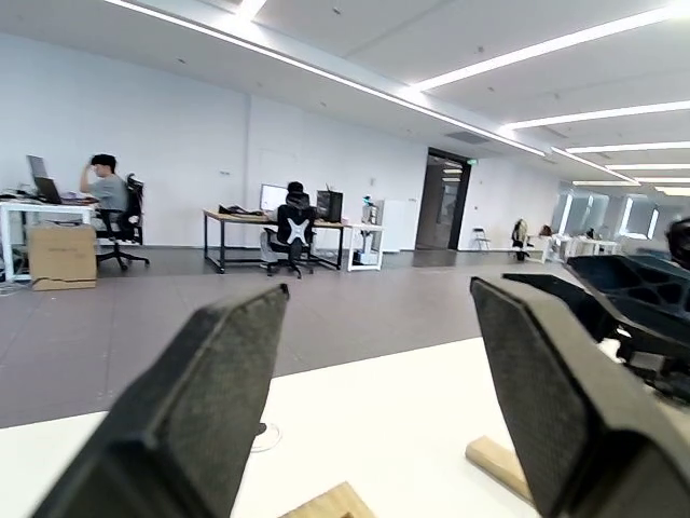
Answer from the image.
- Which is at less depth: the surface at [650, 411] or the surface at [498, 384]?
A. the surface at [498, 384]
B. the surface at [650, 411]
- B
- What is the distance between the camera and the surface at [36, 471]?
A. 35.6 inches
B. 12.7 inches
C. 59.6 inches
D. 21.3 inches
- B
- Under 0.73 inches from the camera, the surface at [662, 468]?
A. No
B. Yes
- A
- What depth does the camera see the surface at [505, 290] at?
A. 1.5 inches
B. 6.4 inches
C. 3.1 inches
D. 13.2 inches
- C
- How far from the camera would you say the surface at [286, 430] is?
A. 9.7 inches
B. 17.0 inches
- B
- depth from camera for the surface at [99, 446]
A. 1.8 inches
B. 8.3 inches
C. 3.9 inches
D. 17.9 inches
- A
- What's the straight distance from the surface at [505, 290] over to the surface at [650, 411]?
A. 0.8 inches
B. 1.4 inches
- B
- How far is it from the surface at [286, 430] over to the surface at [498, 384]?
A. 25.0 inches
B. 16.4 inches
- B
